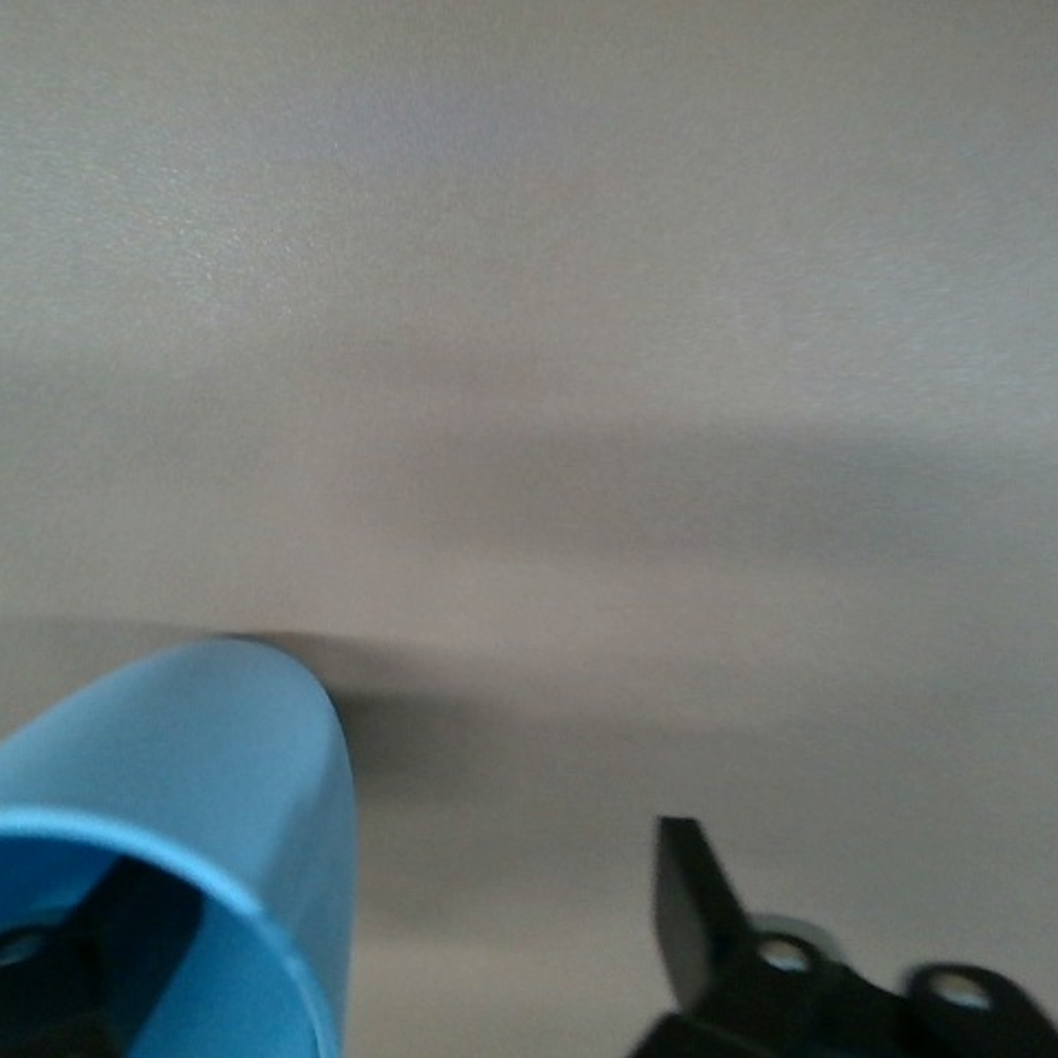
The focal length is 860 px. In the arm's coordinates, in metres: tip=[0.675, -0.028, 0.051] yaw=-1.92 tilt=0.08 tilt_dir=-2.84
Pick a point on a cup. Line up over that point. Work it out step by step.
Cup: at (159, 818)
Where the gripper would land: (437, 732)
Error right in the image ≈ -0.035 m
Error up in the image ≈ 0.032 m, ignoring height (the point only appears below the landing spot because of the viewpoint)
Image right, in the arm's axes = (cos(yaw), sin(yaw)) = (cos(-1.92), sin(-1.92)) = (-0.342, -0.940)
Image up, in the arm's axes = (-sin(yaw), cos(yaw)) = (0.940, -0.342)
Move = error right × image right + error up × image up = -0.035 × (-0.342, -0.940) + 0.032 × (0.940, -0.342) = (0.042, 0.022) m
New position = tip + move = (0.675, -0.028) + (0.042, 0.022) = (0.717, -0.006) m
Length of the move = √(0.042² + 0.022²) = 0.047 m
Lined up already (within 0.02 m)? 0.047 ≥ 0.02, so no
